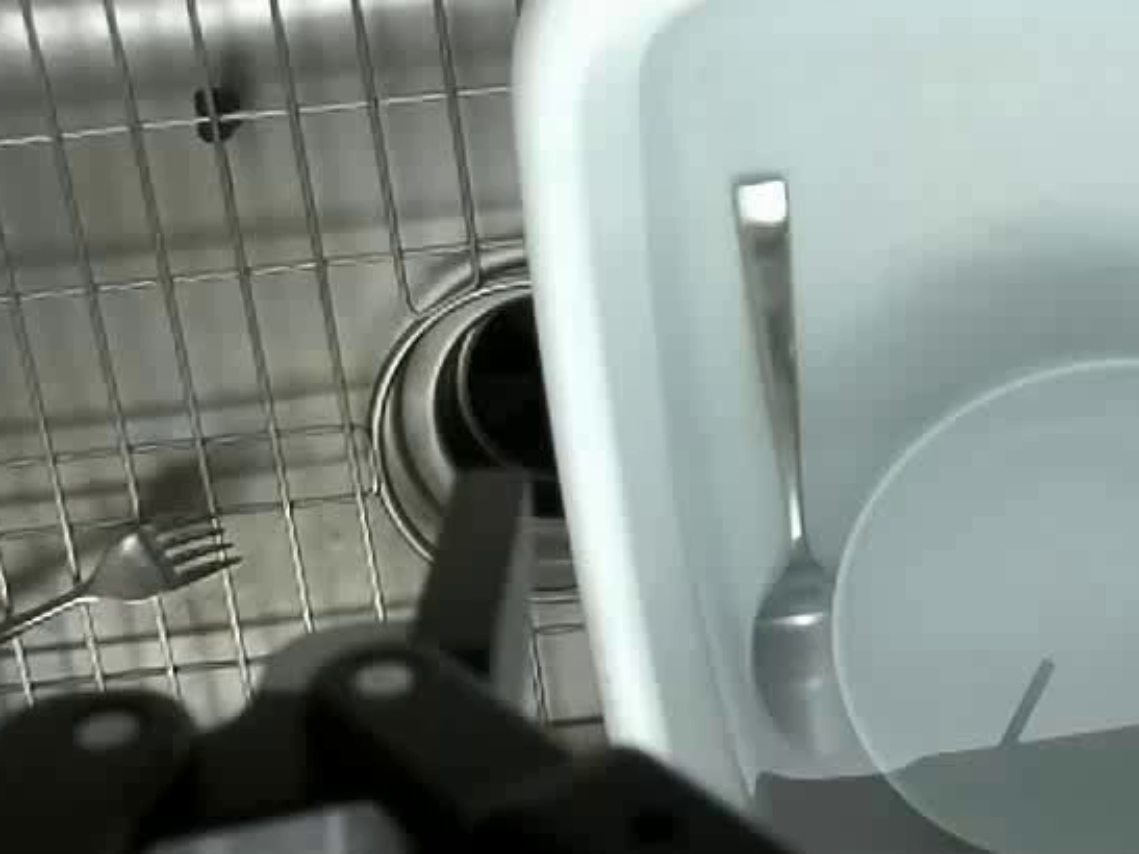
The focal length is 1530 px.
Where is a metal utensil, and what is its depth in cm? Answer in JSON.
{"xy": [792, 630], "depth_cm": 51.0}
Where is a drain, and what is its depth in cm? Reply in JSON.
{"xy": [459, 405], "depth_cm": 56.3}
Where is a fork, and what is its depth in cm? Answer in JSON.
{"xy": [171, 550], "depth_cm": 56.5}
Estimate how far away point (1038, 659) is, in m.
0.512
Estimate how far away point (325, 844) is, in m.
0.112
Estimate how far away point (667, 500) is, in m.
0.391
